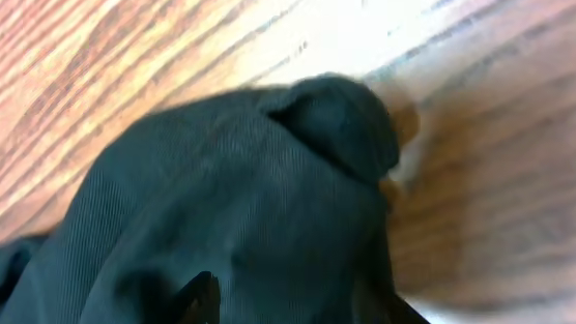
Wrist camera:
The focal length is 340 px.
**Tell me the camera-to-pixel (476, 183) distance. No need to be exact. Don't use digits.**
Three inches.

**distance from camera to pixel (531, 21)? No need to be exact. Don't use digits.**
Three inches.

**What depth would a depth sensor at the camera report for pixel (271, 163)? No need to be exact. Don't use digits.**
Four inches.

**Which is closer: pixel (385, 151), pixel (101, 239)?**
Pixel (385, 151).

